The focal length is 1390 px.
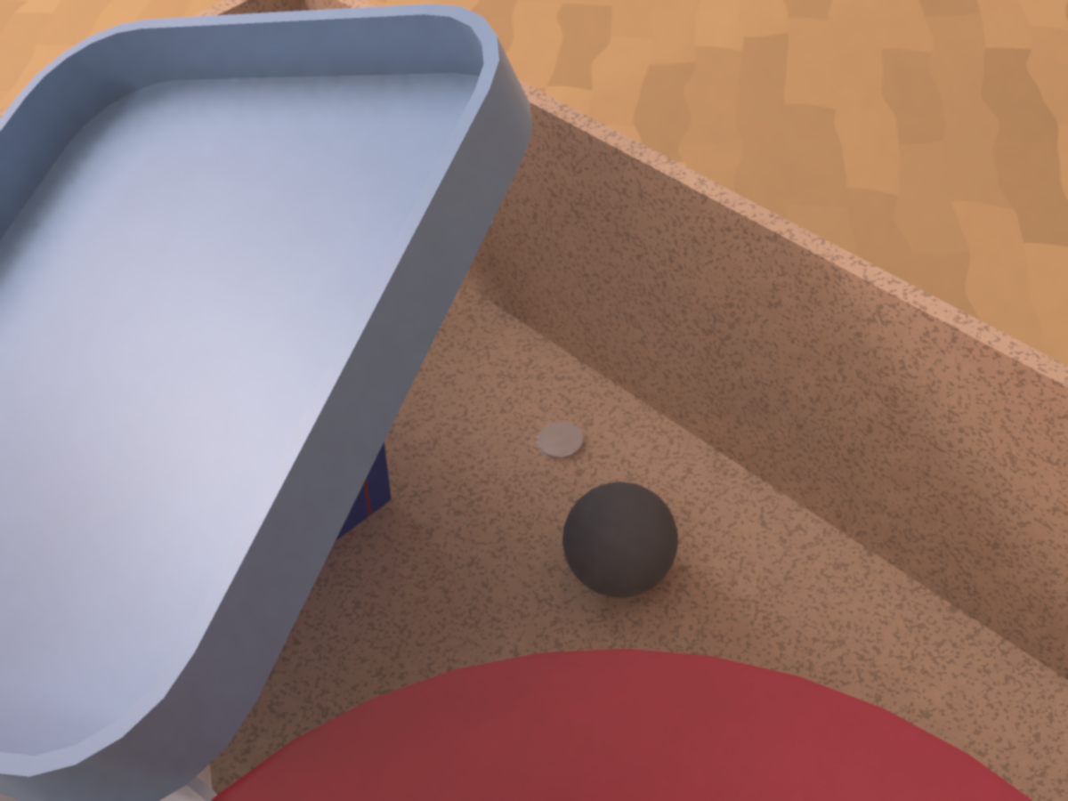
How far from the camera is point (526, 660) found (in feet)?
1.154

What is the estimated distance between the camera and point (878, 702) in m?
0.449

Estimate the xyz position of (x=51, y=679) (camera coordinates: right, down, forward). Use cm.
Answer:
(-12.2, 7.1, 35.0)

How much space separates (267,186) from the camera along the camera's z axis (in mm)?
441

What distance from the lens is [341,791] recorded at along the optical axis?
329mm

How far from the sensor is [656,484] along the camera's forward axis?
0.520m

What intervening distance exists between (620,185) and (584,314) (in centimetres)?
7.7

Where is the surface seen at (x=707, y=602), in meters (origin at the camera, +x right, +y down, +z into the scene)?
(0.060, 0.070, 0.481)

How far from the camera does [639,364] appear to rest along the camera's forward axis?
1.761ft

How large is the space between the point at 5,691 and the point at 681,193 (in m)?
0.256

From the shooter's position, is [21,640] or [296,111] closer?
[21,640]

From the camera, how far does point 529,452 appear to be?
21.07 inches

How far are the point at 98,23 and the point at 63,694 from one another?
54.6 cm

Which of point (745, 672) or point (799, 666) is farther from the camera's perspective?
point (799, 666)

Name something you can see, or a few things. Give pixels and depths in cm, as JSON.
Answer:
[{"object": "ball", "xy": [620, 539], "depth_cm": 45.8}]

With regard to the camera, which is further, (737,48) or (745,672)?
(737,48)

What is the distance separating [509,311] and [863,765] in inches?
11.74

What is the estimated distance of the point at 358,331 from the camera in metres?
0.349
